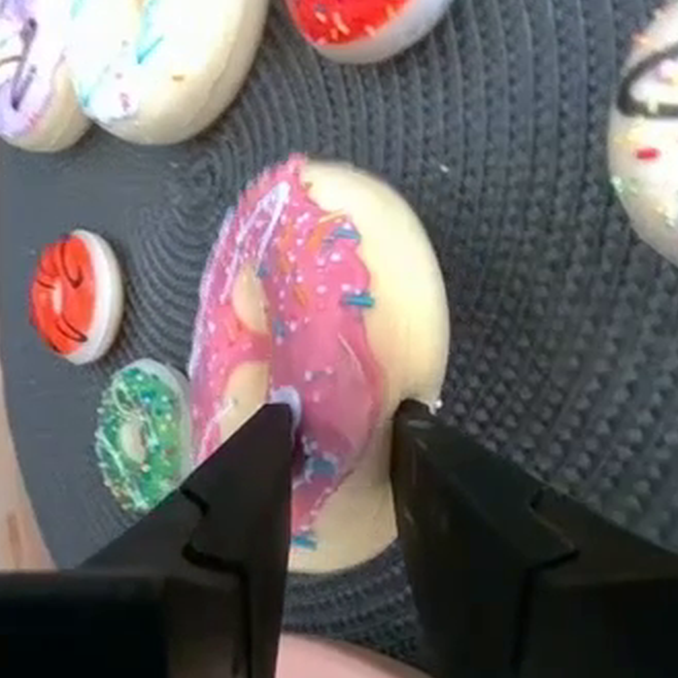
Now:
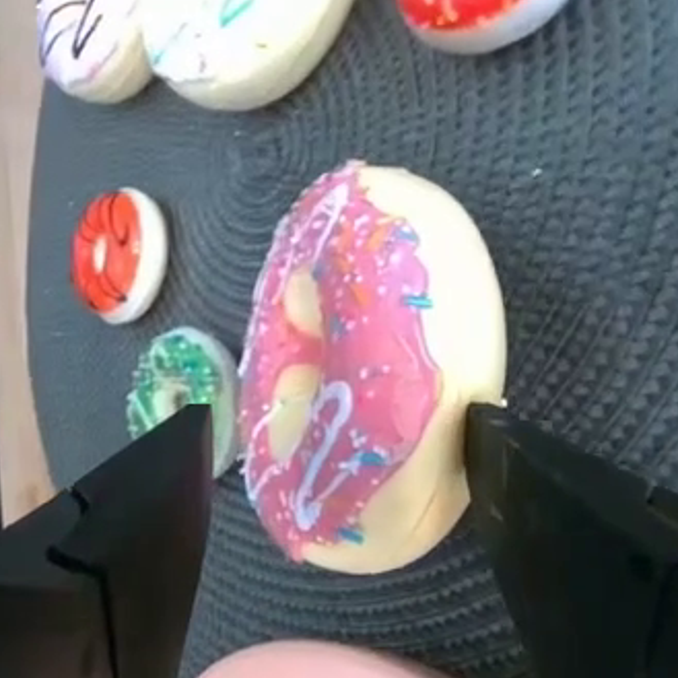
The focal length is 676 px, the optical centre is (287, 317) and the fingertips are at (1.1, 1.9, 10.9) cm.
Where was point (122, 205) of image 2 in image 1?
[74, 247]
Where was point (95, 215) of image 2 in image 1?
[49, 260]
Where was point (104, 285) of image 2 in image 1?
[63, 327]
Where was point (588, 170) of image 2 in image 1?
[490, 160]
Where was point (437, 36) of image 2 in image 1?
[335, 49]
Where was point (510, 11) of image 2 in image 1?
[394, 18]
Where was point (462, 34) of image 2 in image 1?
[357, 44]
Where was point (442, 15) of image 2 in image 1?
[334, 29]
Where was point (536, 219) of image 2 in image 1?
[450, 213]
